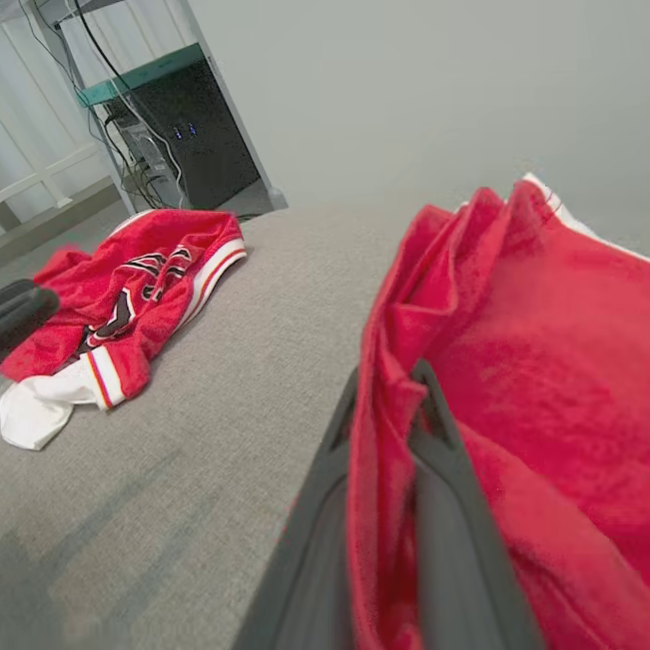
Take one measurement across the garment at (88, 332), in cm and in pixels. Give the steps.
Physical span ≈ 22.5 cm
Opposite edges: (6, 440), (182, 210)
Span in pixels = √((182 - 6)² + (440 - 210)²) = 290 px
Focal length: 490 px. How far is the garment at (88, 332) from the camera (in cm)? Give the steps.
Distance = focal length × physical span / span in pixels = 490 × 22.5 / 290 = 38.0 cm
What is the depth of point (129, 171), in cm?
183.0
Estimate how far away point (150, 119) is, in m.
1.661
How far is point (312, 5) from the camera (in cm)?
70.9
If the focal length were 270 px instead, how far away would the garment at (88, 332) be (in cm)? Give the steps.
Distance = focal length × physical span / span in pixels = 270 × 22.5 / 290 = 20.9 cm
